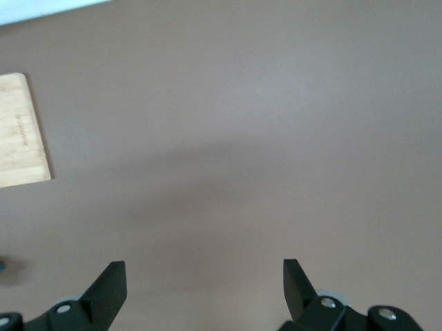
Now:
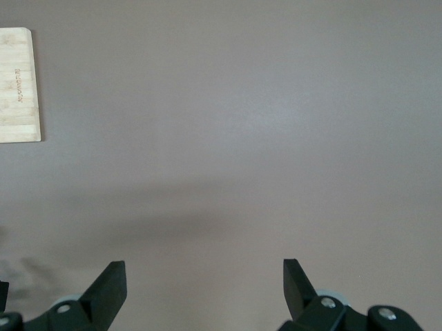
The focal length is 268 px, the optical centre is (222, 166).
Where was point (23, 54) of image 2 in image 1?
[20, 99]
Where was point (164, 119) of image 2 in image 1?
[165, 146]
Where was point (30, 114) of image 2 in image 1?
[37, 156]
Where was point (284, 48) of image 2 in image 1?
[277, 60]
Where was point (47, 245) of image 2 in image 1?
[72, 273]
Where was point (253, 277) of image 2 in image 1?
[268, 285]
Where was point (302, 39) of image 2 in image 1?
[294, 48]
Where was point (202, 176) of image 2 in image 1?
[209, 197]
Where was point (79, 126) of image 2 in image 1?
[85, 161]
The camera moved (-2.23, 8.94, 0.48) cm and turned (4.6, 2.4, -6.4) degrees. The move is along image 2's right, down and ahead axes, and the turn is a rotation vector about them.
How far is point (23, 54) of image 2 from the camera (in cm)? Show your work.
In image 1: (20, 99)
Lens distortion: small
Without the rotation = (20, 99) rotated by (-4.6, -2.4, 6.4) degrees = (14, 97)
Shift in y = 97 - 54 = 43 px
Pixels from centre = 97 - 166 = -69 px
Depth = (focal length · move down - pixels from centre · move ahead) / shift = (268 · 8.94 - (-69) · 0.48) / 43 = (2395.92 - (-33.12)) / 43 = 2429.04 / 43 = 56.5 cm
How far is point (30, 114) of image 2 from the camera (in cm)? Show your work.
In image 1: (37, 156)
Lens distortion: small
Without the rotation = (37, 156) rotated by (-4.6, -2.4, 6.4) degrees = (22, 156)
Shift in y = 156 - 114 = 42 px
Pixels from centre = 156 - 166 = -10 px
Depth = (focal length · move down - pixels from centre · move ahead) / shift = (268 · 8.94 - (-10) · 0.48) / 42 = (2395.92 - (-4.8)) / 42 = 2400.72 / 42 = 57.2 cm
